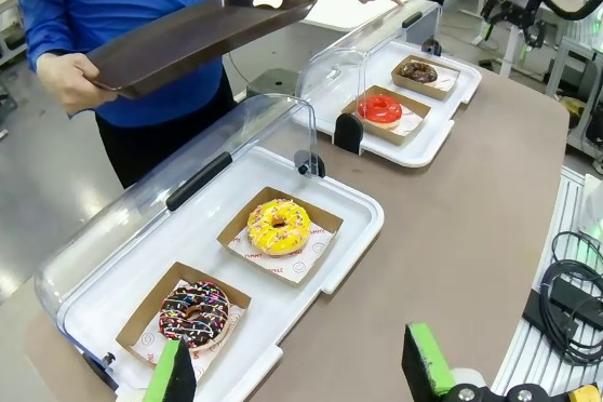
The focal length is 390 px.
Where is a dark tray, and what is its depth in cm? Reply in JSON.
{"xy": [157, 53], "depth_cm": 58.7}
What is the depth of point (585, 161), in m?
1.86
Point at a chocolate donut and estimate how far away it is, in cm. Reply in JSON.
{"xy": [192, 317], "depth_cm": 47.3}
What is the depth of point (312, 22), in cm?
118.4
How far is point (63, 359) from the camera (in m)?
0.49
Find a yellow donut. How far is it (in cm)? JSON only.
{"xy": [279, 225], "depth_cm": 58.4}
